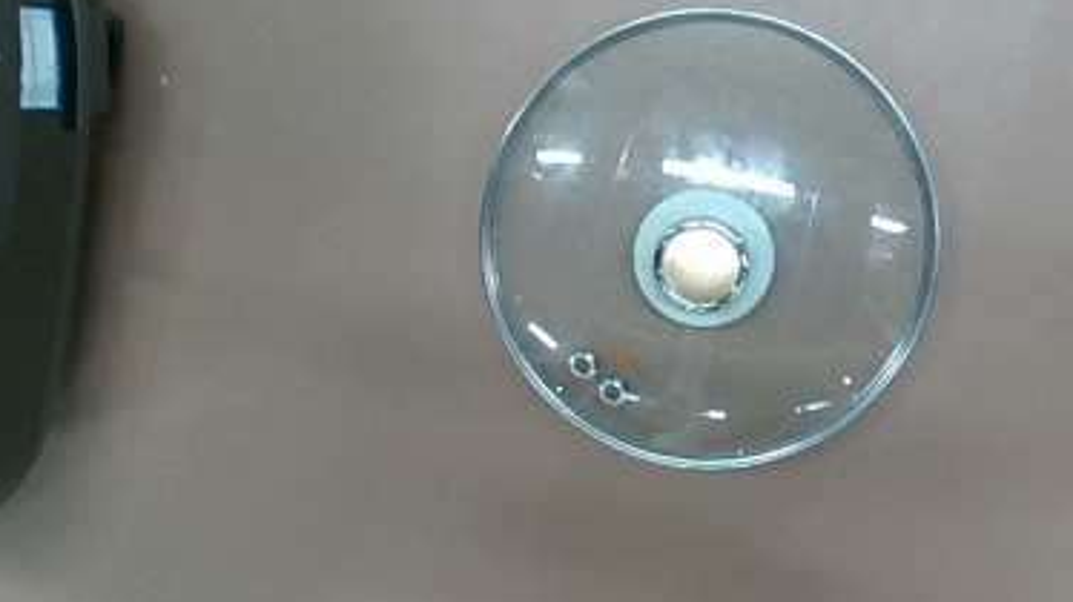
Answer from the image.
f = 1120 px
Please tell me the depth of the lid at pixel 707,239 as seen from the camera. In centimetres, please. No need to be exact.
The camera is separated from the lid at pixel 707,239 by 54 centimetres.
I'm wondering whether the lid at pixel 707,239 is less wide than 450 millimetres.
yes
